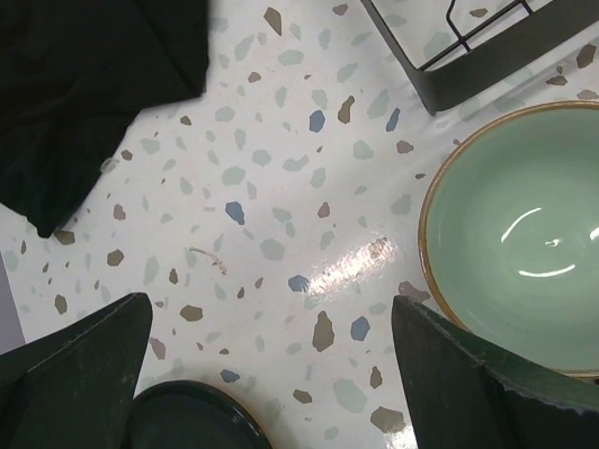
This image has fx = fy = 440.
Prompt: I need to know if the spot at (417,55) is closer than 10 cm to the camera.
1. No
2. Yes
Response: 1. No

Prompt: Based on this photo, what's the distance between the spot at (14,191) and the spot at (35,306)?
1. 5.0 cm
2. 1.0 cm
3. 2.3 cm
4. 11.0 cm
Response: 4. 11.0 cm

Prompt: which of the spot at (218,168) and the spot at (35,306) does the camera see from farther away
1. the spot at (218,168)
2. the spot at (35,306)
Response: 2. the spot at (35,306)

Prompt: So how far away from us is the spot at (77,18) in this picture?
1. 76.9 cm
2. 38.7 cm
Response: 2. 38.7 cm

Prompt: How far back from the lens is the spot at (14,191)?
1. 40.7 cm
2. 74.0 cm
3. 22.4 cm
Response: 1. 40.7 cm

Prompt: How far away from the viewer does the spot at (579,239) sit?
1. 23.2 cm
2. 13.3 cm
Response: 1. 23.2 cm

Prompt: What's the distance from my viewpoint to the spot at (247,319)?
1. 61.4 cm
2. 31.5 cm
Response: 2. 31.5 cm

